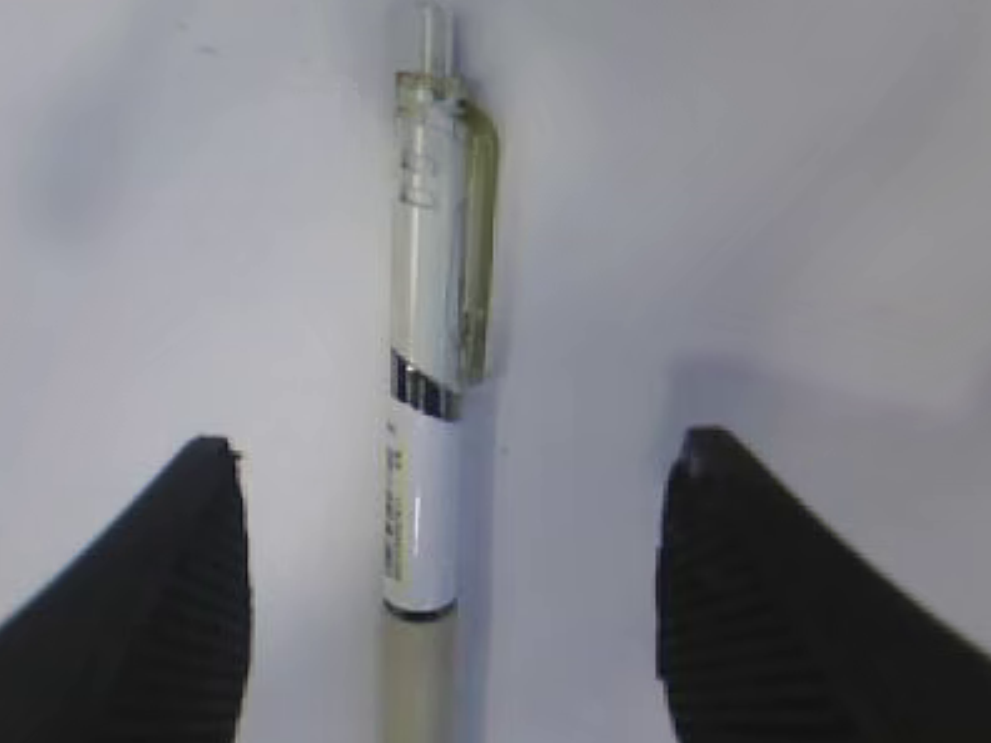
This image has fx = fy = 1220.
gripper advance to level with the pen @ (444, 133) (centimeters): 7
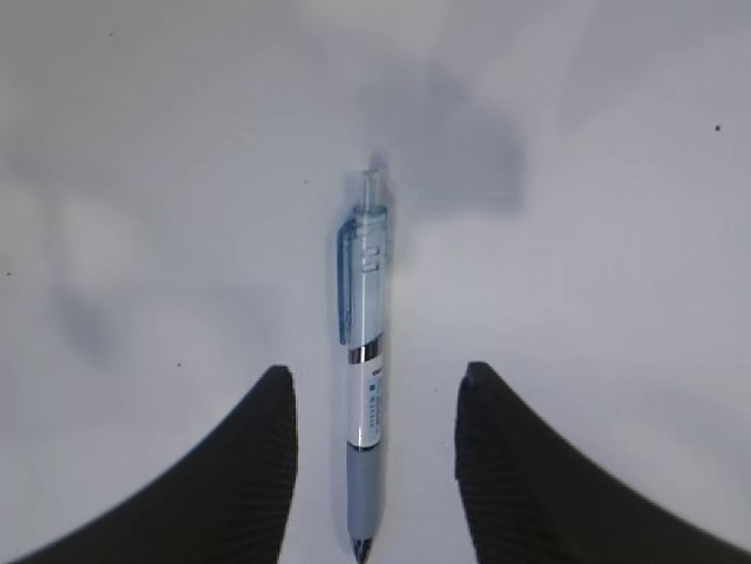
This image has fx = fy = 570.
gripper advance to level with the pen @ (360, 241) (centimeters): 7
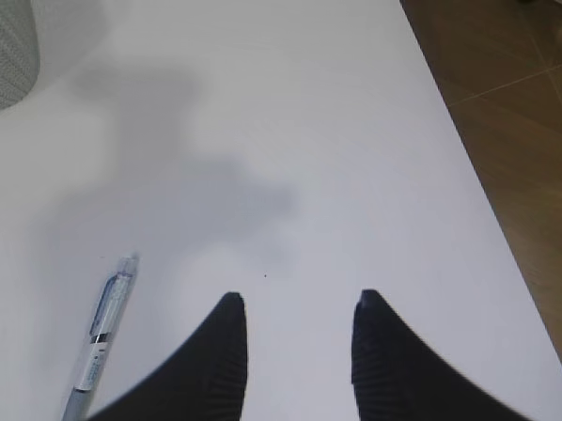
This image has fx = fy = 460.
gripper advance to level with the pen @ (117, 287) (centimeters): 19
